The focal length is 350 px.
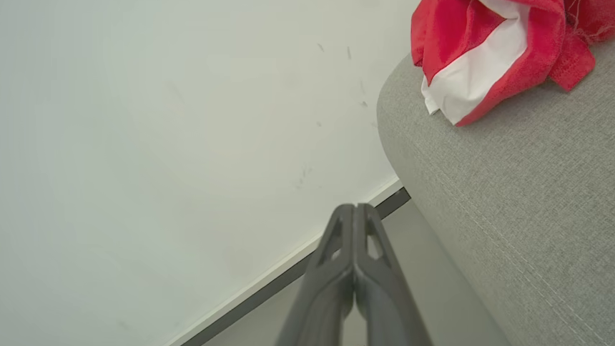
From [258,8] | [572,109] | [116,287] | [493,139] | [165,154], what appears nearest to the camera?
[572,109]

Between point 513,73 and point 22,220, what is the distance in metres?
0.858

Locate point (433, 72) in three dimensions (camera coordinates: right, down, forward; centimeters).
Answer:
(9.8, -7.8, 26.5)

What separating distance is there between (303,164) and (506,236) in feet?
1.673

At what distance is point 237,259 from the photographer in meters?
0.808

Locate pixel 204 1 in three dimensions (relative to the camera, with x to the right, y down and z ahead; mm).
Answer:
(-149, -254, 572)

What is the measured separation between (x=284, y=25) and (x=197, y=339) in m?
0.777

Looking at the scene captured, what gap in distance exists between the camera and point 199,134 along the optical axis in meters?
0.670

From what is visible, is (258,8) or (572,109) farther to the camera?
(258,8)

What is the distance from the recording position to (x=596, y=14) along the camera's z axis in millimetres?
200

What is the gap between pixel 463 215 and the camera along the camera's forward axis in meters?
0.272

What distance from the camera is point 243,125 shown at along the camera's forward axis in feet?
2.185

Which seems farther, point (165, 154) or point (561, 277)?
point (165, 154)

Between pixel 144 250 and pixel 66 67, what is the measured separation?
368mm

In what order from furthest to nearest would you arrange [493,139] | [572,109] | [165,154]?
[165,154]
[493,139]
[572,109]

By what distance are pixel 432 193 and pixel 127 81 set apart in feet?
1.726

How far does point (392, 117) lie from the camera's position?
17.02 inches

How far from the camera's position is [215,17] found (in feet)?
1.915

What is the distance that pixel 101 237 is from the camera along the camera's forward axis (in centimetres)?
75.6

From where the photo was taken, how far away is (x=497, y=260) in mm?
230

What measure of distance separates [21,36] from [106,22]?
124 millimetres

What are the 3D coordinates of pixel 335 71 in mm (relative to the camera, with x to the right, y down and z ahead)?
(52, -178, 628)

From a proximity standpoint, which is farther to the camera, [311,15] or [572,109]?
[311,15]
